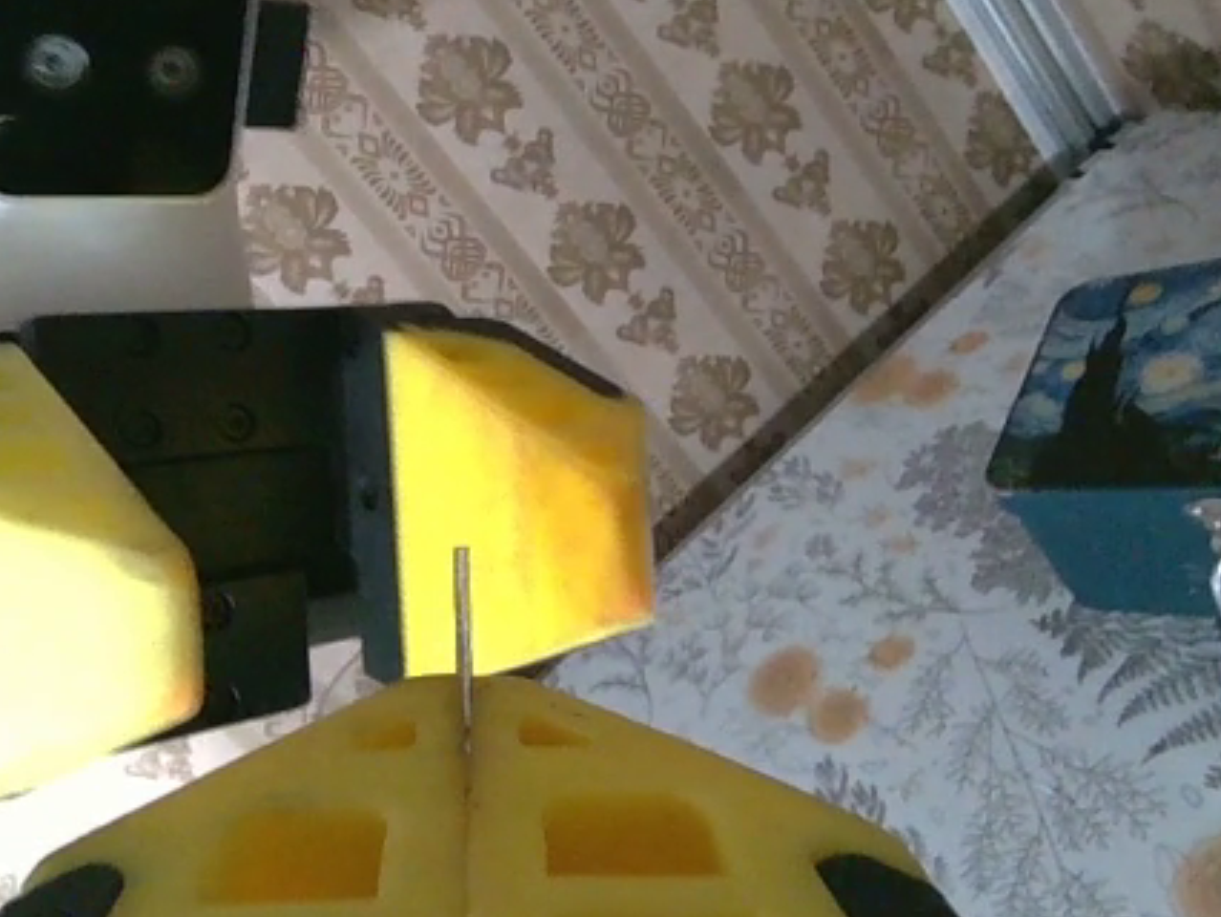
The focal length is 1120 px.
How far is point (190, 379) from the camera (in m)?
0.181
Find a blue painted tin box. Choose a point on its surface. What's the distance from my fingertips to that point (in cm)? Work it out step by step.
Where the fingertips would meet: pixel (466, 735), depth ≈ 9.3 cm
Blue painted tin box: pixel (1205, 379), depth ≈ 41.6 cm
Forward = object depth - fingertip depth = 41.6 - 9.3 = 32.3 cm
Right of the fingertips ≈ 28.1 cm
Down from the fingertips ≈ -0.9 cm
Straight-line distance = √(forward² + right² + down²) = √(32.3² + 28.1² + (-0.9)²) = 42.8 cm
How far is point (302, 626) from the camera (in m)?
0.188
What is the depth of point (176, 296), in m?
0.188
